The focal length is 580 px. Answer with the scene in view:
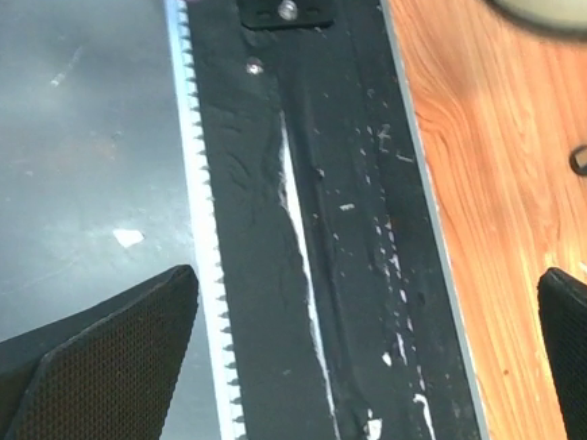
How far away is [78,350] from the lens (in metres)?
0.101

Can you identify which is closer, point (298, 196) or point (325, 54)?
point (298, 196)

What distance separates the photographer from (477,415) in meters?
0.369

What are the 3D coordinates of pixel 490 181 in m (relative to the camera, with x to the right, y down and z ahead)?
(0.144, -0.028, 0.407)

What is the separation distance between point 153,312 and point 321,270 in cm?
26.2

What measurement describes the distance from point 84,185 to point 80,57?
91 millimetres

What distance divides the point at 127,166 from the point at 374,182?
6.42 inches

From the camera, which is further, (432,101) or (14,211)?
(432,101)

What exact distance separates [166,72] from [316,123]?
10.8 cm

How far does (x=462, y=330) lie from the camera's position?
1.251 ft

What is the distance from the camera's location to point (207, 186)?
0.396 m

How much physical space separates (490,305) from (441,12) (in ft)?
0.752

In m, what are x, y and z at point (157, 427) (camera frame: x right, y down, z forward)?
(-0.029, 0.045, 0.133)

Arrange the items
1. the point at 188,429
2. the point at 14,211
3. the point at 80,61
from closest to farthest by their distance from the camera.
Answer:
the point at 188,429 < the point at 14,211 < the point at 80,61

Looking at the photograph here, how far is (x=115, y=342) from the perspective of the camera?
0.113 m

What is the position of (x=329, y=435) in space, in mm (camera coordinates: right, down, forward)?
(24, 132, 362)

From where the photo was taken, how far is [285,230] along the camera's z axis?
39.0cm

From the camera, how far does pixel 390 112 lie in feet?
1.372

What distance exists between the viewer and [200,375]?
0.369 m

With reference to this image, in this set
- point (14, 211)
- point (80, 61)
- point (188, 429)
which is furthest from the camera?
point (80, 61)

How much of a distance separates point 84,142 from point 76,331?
319 millimetres

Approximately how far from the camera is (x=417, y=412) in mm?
368
